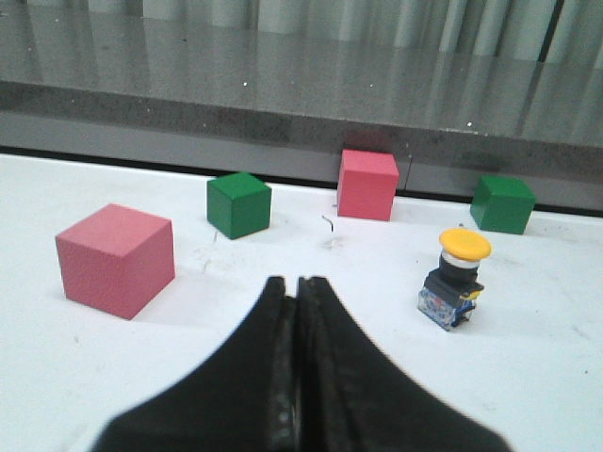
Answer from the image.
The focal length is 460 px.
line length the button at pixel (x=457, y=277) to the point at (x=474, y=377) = 72 mm
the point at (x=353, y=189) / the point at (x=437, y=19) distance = 762 mm
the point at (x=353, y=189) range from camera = 506 mm
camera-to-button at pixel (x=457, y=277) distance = 357 mm
